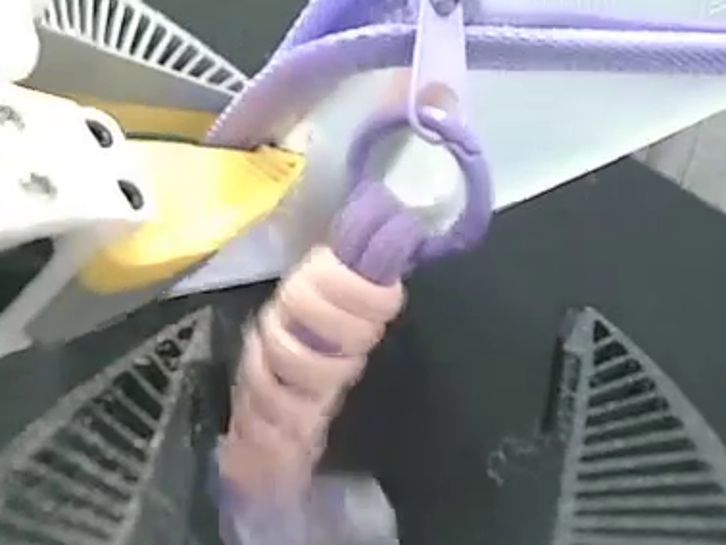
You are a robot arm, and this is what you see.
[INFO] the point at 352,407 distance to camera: 291 millimeters
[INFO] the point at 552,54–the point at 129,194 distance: 75 millimeters
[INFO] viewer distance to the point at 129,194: 118 millimeters
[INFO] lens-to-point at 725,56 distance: 153 millimeters
